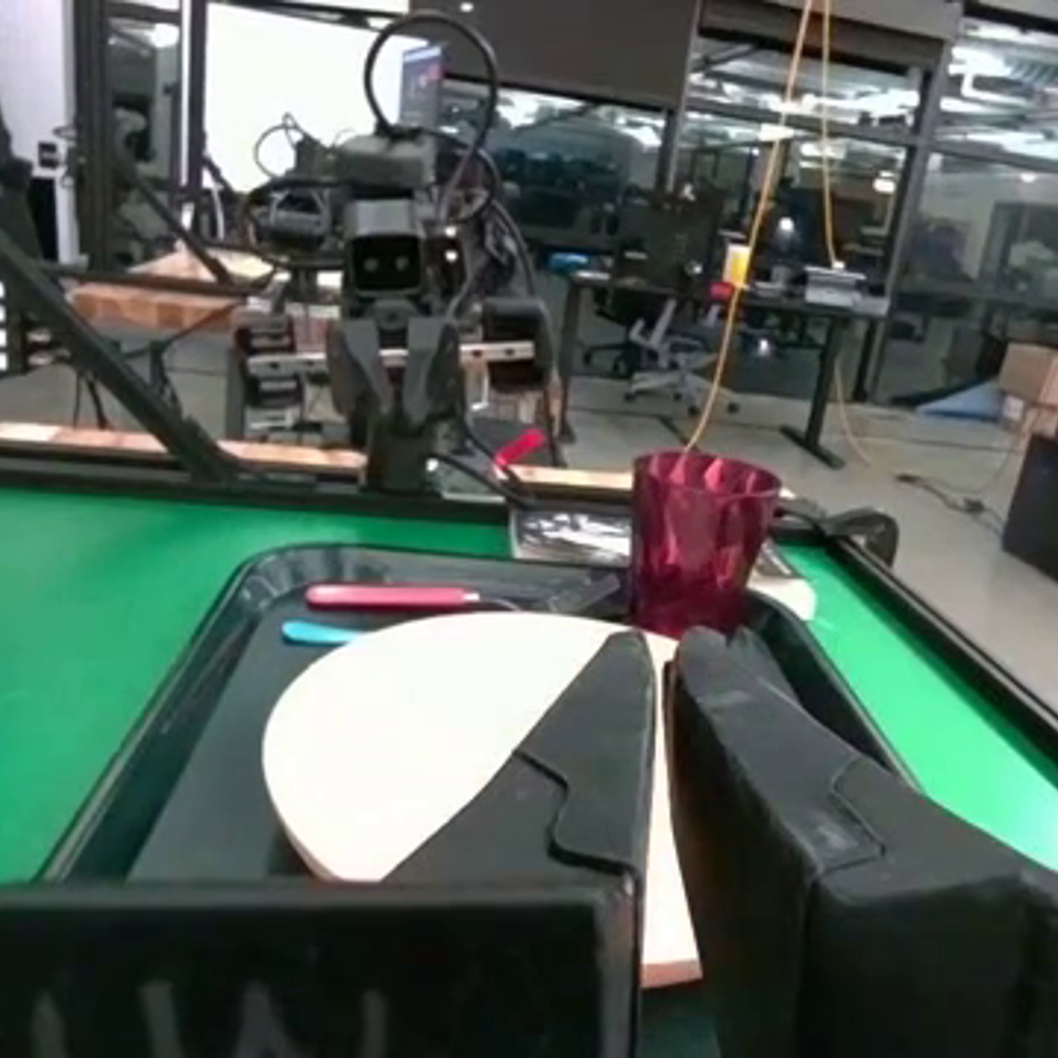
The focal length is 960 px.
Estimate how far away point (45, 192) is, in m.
2.22
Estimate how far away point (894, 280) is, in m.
4.74
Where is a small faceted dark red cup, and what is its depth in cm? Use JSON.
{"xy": [703, 498], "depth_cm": 52.7}
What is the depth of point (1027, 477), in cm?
344.5
